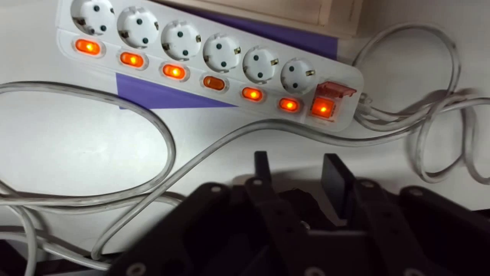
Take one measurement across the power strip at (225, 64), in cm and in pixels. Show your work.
Physical size ~ 31.4 cm
Endpoints: (57, 14), (357, 103)
Size in pixels = sqrt((357 - 57)**2 + (103 - 14)**2) = 313 px
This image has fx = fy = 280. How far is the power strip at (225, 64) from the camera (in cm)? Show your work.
Distance = focal length * physical size / size in pixels = 280 * 31.4 / 313 = 28.1 cm
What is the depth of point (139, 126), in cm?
32.7
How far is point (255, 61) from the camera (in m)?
0.310
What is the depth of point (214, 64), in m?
0.304
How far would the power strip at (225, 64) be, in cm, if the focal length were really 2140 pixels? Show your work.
Distance = focal length * physical size / size in pixels = 2140 * 31.4 / 313 = 214.7 cm
